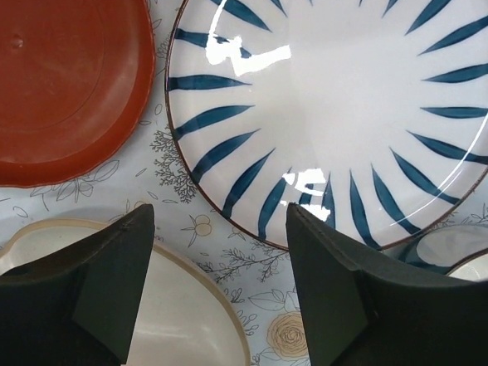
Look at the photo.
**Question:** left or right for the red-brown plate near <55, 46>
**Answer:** left

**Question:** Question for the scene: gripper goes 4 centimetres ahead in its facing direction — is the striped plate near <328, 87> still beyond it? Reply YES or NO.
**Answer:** YES.

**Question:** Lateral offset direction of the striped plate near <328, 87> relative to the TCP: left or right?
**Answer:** right

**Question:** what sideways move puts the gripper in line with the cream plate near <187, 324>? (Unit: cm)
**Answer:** left: 2.1

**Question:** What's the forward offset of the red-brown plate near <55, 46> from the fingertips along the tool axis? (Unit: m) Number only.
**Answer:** 0.100

